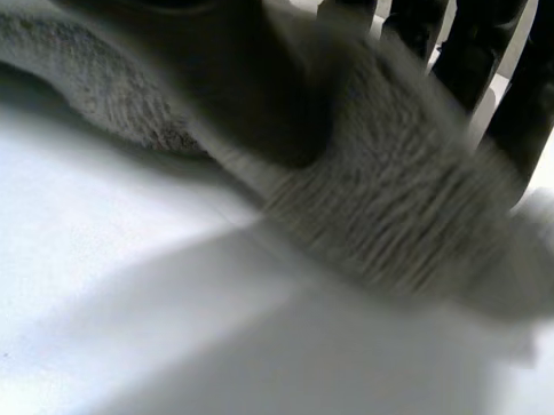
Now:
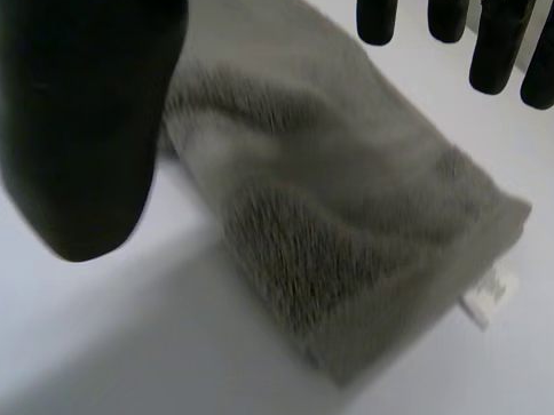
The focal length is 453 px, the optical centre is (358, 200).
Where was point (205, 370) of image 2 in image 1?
out of view
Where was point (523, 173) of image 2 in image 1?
out of view
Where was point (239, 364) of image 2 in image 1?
out of view
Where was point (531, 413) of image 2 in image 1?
out of view
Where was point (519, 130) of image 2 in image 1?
out of view
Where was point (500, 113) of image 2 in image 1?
out of view
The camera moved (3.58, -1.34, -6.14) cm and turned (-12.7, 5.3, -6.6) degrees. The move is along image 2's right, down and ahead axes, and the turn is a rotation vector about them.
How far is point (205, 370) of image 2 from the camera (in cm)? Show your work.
Same point in image 1: out of view, so can't triangulate
Estimated depth ≈ 21.7 cm
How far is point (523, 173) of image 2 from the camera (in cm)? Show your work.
Same point in image 1: out of view, so can't triangulate
Estimated depth ≈ 42.2 cm
